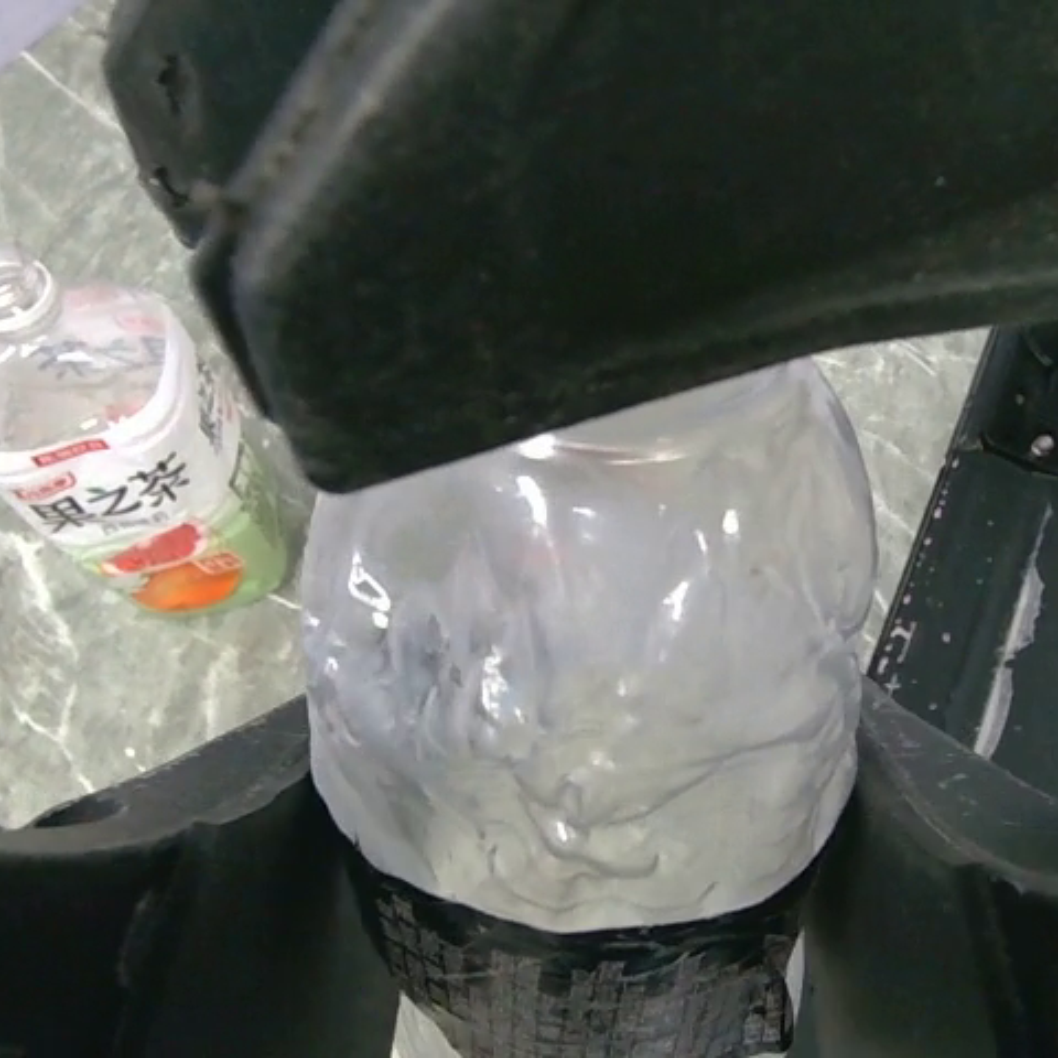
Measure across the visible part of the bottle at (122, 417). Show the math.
Actual size ~ 9.1 cm
Opposite edges: (5, 499), (202, 362)
Size in pixels = sqrt((202 - 5)**2 + (499 - 362)**2) = 240 px
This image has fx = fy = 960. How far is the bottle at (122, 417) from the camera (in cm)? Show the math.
Depth = focal length * actual size / size in pixels = 960 * 9.1 / 240 = 36.4 cm
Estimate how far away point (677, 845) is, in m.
0.09
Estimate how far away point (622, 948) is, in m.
0.09
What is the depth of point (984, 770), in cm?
9.0
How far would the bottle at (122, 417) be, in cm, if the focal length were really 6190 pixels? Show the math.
Depth = focal length * actual size / size in pixels = 6190 * 9.1 / 240 = 234.7 cm
